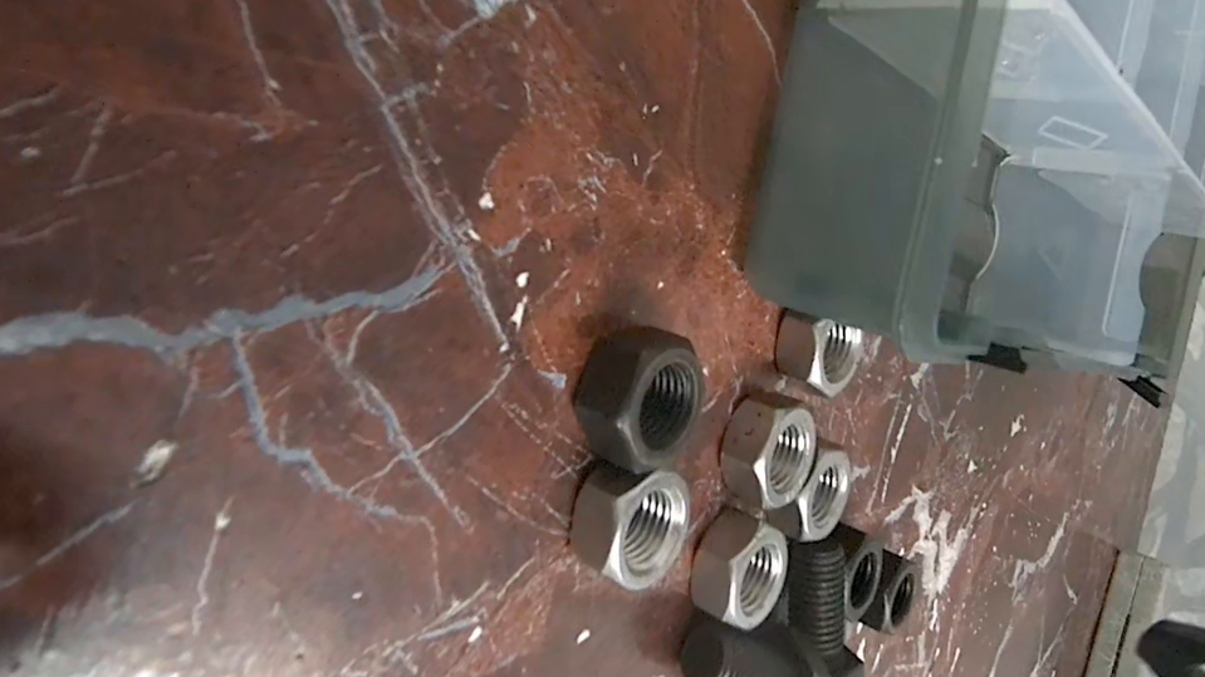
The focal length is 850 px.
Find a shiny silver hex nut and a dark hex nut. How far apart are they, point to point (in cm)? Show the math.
Shiny silver hex nut: pixel (769, 438), depth ≈ 20.1 cm
Dark hex nut: pixel (643, 386), depth ≈ 15.9 cm
Gap across the image ≈ 3.3 cm
Depth gap = 20.1 - 15.9 = 4.2 cm
Total distance = √(gap across the image² + depth gap²) = √(3.3² + 4.2²) = 5.3 cm
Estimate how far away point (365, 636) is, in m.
0.137
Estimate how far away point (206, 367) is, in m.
0.111
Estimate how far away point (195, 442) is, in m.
0.112
